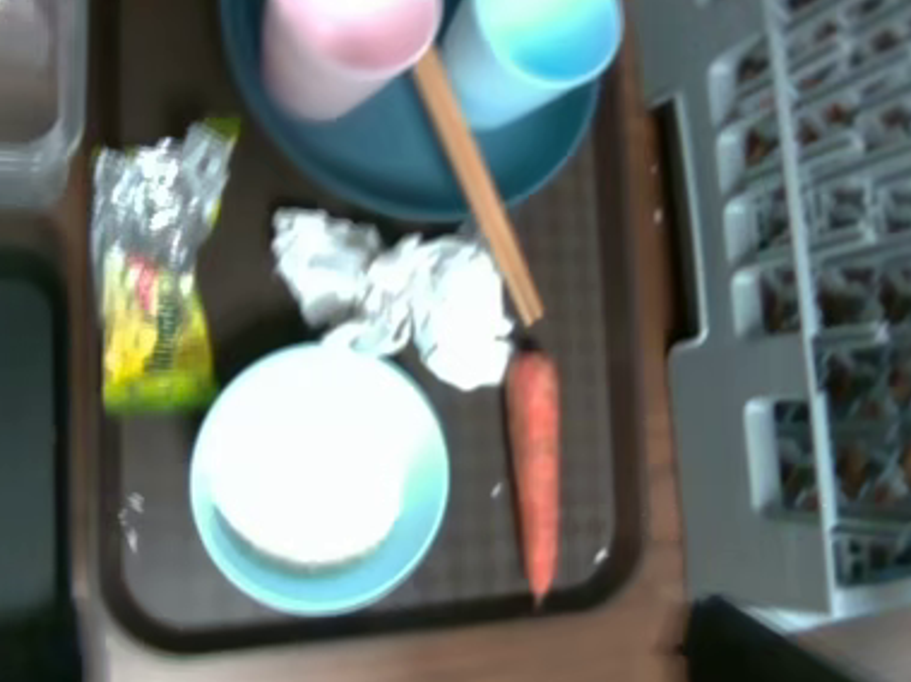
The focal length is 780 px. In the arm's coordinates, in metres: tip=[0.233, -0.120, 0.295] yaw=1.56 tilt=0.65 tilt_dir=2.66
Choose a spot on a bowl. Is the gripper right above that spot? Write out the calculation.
Bowl: at (318, 433)
Where the gripper would land: (173, 492)
Error right in the image ~ 0.069 m
Error up in the image ~ 0.029 m
Image right, in the arm's axes = (cos(yaw), sin(yaw)) = (cos(1.56), sin(1.56)) = (0.011, 1.000)
Image up, in the arm's axes = (-sin(yaw), cos(yaw)) = (-1.000, 0.011)
Move = error right * image right + error up * image up = 0.069 * (0.011, 1.000) + 0.029 * (-1.000, 0.011) = (-0.028, 0.069) m
Goal = tip + move = (0.233, -0.120) + (-0.028, 0.069) = (0.205, -0.051) m
Length of the move = sqrt((-0.028)**2 + 0.069**2) = 0.074 m
Lined up (within 0.02 m)? 0.074 >= 0.02, so no
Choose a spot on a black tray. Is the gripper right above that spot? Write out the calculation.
Black tray: at (174, 601)
Where the gripper would land: (173, 492)
Error right in the image ~ 0.002 m
Error up in the image ~ -0.052 m
Image right, in the arm's axes = (cos(yaw), sin(yaw)) = (cos(1.56), sin(1.56)) = (0.011, 1.000)
Image up, in the arm's axes = (-sin(yaw), cos(yaw)) = (-1.000, 0.011)
Move = error right * image right + error up * image up = 0.002 * (0.011, 1.000) + (-0.052) * (-1.000, 0.011) = (0.052, 0.001) m
Goal = tip + move = (0.233, -0.120) + (0.052, 0.001) = (0.285, -0.119) m
Length of the move = sqrt(0.052**2 + 0.001**2) = 0.052 m
Lined up (within 0.02 m)? 0.052 >= 0.02, so no
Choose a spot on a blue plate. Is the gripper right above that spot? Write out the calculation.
Blue plate: at (366, 154)
Where the gripper would land: (173, 492)
Error right in the image ~ 0.094 m
Error up in the image ~ 0.179 m
Image right, in the arm's axes = (cos(yaw), sin(yaw)) = (cos(1.56), sin(1.56)) = (0.011, 1.000)
Image up, in the arm's axes = (-sin(yaw), cos(yaw)) = (-1.000, 0.011)
Move = error right * image right + error up * image up = 0.094 * (0.011, 1.000) + 0.179 * (-1.000, 0.011) = (-0.178, 0.096) m
Goal = tip + move = (0.233, -0.120) + (-0.178, 0.096) = (0.055, -0.024) m
Length of the move = sqrt((-0.178)**2 + 0.096**2) = 0.202 m
Lined up (within 0.02 m)? 0.202 >= 0.02, so no
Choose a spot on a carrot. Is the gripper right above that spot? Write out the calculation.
Carrot: at (532, 404)
Where the gripper would land: (173, 492)
Error right in the image ~ 0.181 m
Error up in the image ~ 0.046 m
Image right, in the arm's axes = (cos(yaw), sin(yaw)) = (cos(1.56), sin(1.56)) = (0.011, 1.000)
Image up, in the arm's axes = (-sin(yaw), cos(yaw)) = (-1.000, 0.011)
Move = error right * image right + error up * image up = 0.181 * (0.011, 1.000) + 0.046 * (-1.000, 0.011) = (-0.044, 0.182) m
Goal = tip + move = (0.233, -0.120) + (-0.044, 0.182) = (0.189, 0.062) m
Length of the move = sqrt((-0.044)**2 + 0.182**2) = 0.187 m
Lined up (within 0.02 m)? 0.187 >= 0.02, so no
